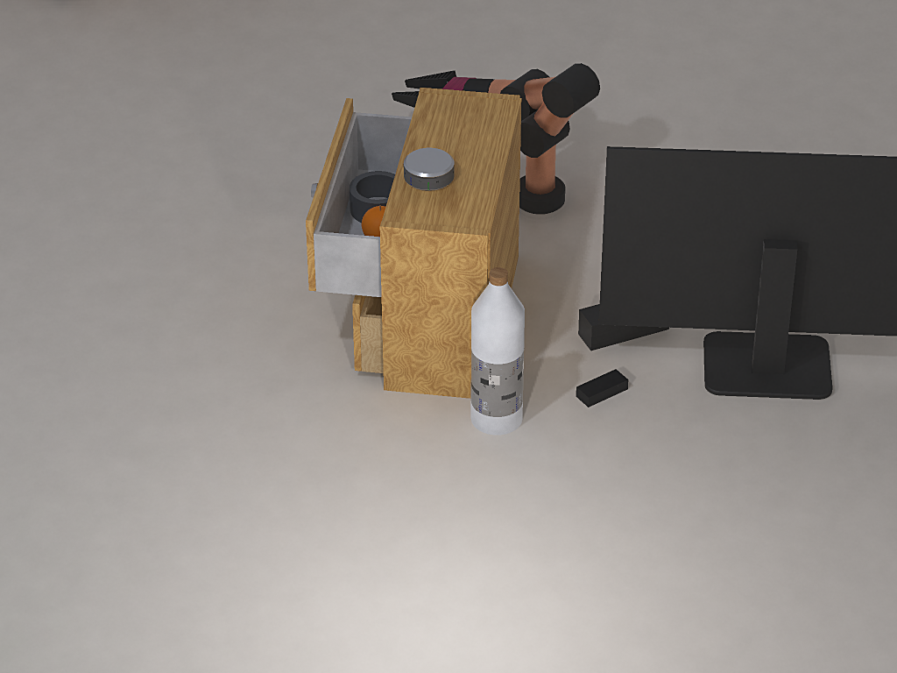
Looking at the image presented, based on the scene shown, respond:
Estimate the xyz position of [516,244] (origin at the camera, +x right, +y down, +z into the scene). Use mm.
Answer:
(124, -167, 4488)

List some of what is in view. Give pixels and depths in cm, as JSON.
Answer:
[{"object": "bottle", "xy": [497, 357], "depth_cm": 405.1}, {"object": "monitor", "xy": [752, 258], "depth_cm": 414.7}]

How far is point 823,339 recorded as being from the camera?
434.1 centimetres

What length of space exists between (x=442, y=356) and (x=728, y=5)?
1.435m

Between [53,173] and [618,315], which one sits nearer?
[618,315]

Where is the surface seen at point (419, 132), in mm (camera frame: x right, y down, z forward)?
(-51, -352, 4247)

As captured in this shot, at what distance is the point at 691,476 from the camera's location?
13.365 feet

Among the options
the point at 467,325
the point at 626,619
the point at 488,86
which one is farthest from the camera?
the point at 488,86

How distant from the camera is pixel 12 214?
465.9 cm

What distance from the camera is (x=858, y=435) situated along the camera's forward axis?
163.48 inches

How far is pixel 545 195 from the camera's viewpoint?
4642mm

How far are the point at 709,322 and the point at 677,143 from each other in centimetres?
70.1

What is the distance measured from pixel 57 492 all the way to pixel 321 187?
67.5 centimetres

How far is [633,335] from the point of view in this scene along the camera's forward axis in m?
4.353

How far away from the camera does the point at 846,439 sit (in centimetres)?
414.5

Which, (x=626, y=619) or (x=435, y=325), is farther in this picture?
(x=435, y=325)

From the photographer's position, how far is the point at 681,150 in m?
4.024

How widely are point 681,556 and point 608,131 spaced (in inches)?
47.84
